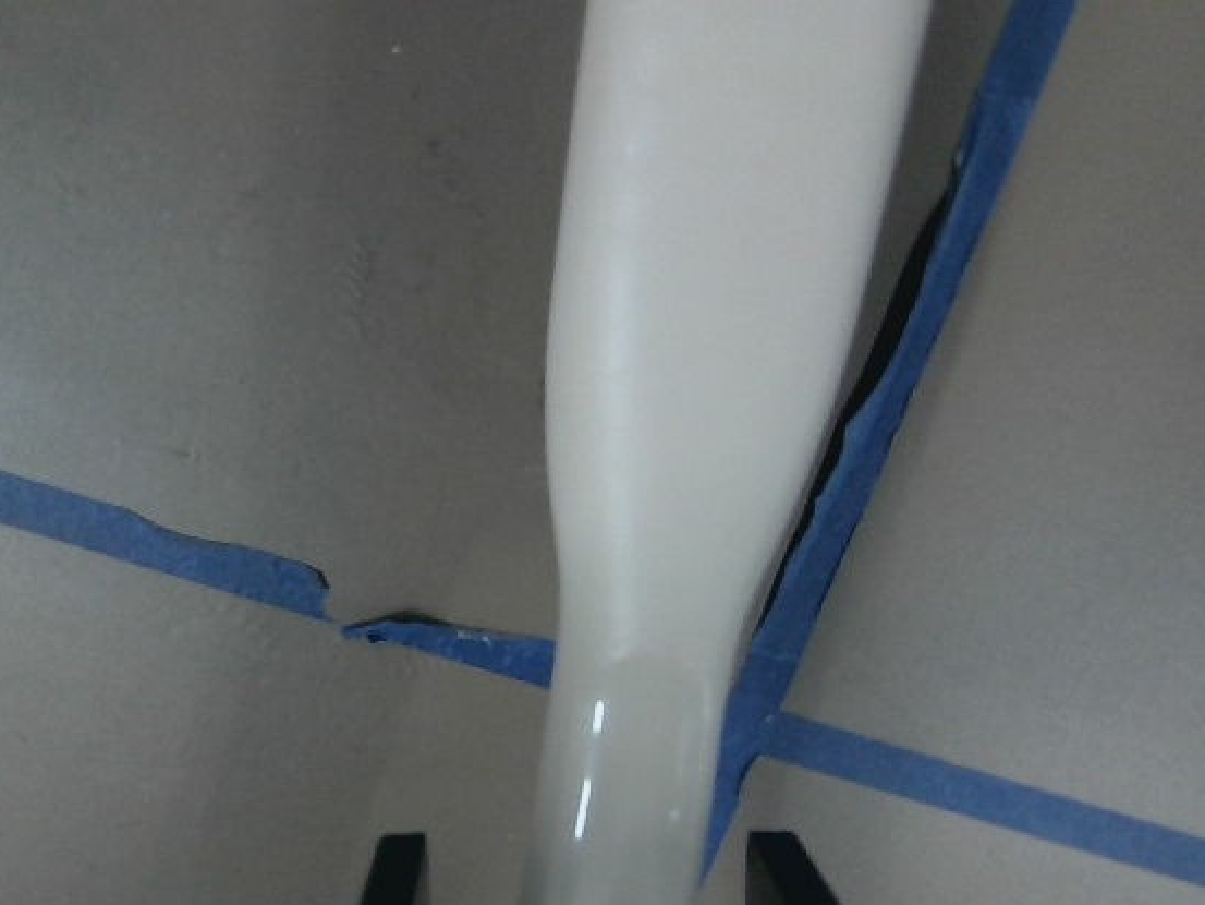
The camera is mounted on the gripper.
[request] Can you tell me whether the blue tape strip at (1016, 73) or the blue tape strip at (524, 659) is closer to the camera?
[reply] The blue tape strip at (1016, 73)
